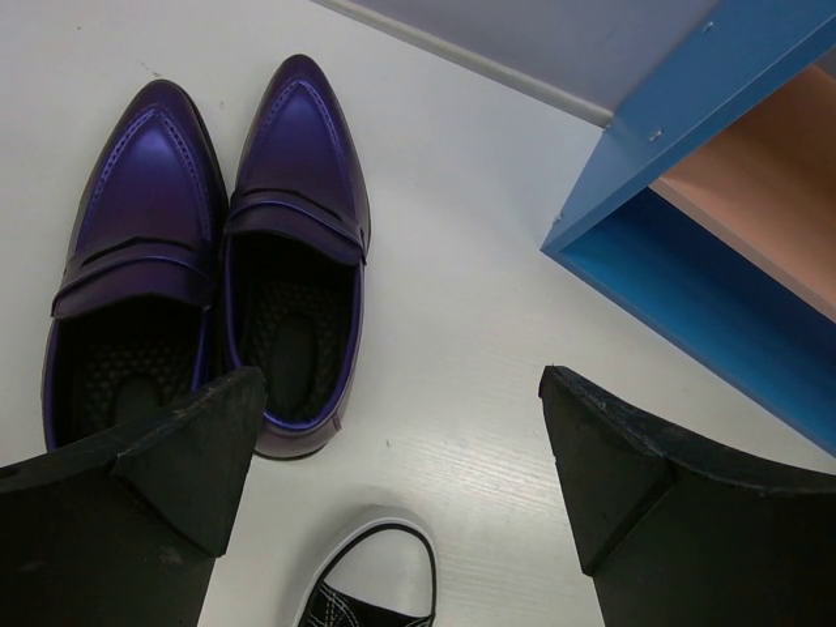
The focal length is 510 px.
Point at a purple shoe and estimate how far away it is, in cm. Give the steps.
Location: (297, 225)
Edge pixels: (224, 251), (363, 263)
Span in pixels = √((363 - 224)² + (263 - 251)²) = 140 px
Actual span ≈ 8.5 cm
Depth = focal length · actual span / span in pixels = 510 · 8.5 / 140 = 31.0 cm
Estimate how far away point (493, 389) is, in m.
0.409
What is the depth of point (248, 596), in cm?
32.4
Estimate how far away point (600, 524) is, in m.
0.105
